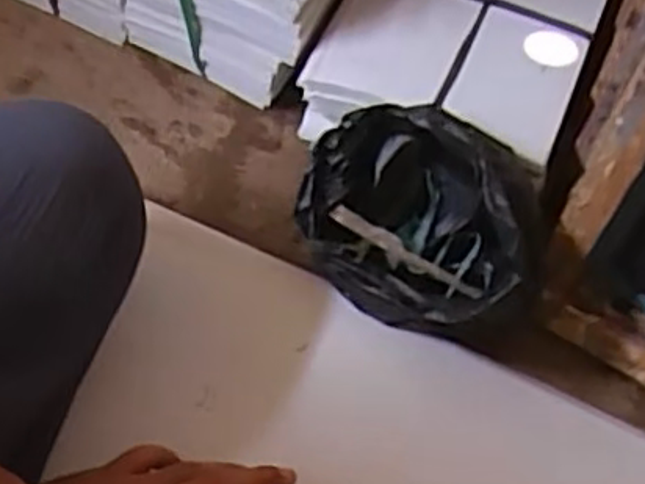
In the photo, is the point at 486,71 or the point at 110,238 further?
the point at 486,71

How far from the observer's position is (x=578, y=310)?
0.674 meters

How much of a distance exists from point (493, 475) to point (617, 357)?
133 mm

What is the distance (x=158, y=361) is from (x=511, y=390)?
253 millimetres

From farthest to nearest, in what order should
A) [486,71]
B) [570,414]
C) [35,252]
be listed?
[486,71] → [570,414] → [35,252]

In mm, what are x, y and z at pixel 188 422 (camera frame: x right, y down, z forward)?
(-95, 128, 627)

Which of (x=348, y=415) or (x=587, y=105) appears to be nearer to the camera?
(x=348, y=415)

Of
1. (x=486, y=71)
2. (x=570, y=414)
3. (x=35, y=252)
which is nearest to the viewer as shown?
(x=35, y=252)

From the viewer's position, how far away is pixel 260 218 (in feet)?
2.424

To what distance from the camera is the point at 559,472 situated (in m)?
0.618

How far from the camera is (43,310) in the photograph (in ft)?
1.589

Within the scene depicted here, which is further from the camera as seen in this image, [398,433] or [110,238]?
[398,433]

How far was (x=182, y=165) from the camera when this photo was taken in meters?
0.767

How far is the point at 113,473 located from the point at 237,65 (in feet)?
1.227

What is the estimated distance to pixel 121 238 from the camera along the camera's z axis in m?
0.505

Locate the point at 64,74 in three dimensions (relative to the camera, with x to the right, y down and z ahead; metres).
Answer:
(-0.230, -0.149, 0.794)

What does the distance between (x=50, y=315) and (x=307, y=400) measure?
8.66 inches

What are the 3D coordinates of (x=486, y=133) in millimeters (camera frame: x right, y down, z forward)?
(117, -77, 654)

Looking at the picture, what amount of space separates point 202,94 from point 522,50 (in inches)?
10.91

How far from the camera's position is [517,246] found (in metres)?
0.593

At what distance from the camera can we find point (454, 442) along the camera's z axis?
2.070 feet

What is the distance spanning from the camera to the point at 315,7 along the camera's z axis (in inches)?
28.22

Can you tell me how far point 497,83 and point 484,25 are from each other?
0.198 feet
